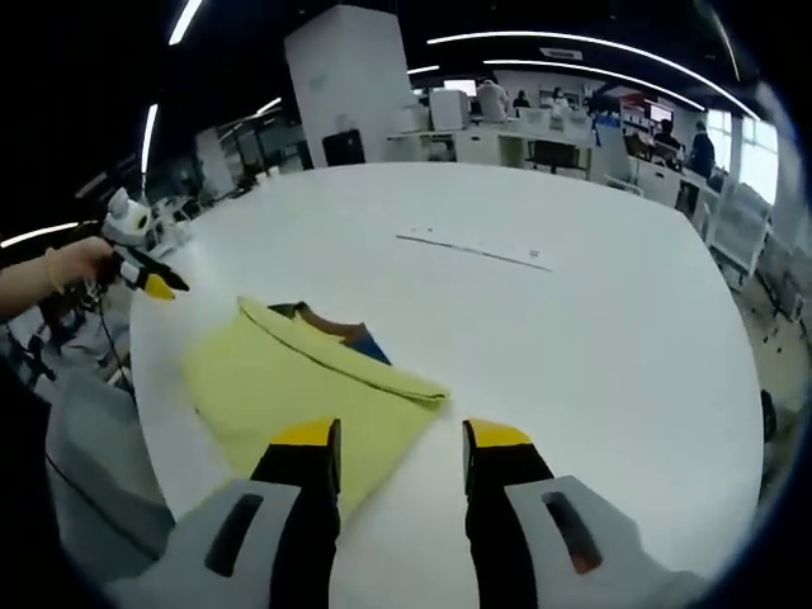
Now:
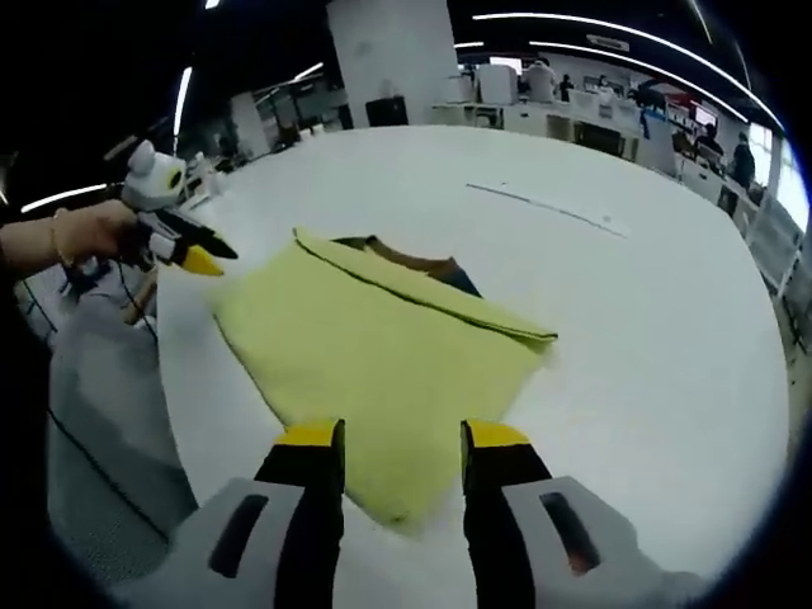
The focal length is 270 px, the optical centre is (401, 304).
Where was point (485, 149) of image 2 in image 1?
[422, 189]
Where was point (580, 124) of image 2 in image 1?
[532, 141]
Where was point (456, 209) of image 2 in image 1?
[379, 267]
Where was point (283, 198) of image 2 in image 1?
[235, 256]
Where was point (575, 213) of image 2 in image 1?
[498, 255]
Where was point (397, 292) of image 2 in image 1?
[316, 359]
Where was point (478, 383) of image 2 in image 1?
[376, 439]
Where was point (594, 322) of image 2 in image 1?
[495, 375]
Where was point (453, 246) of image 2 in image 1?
[370, 308]
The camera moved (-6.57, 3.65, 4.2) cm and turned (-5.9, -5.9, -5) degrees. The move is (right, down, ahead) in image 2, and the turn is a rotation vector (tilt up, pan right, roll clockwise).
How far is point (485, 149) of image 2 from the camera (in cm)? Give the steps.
Same point in image 1: (422, 189)
Lens distortion: too large to triangulate
Depth ≈ 62.4 cm
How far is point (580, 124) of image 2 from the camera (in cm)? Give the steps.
Same point in image 1: (532, 141)
Lens distortion: too large to triangulate
Depth ≈ 190.9 cm
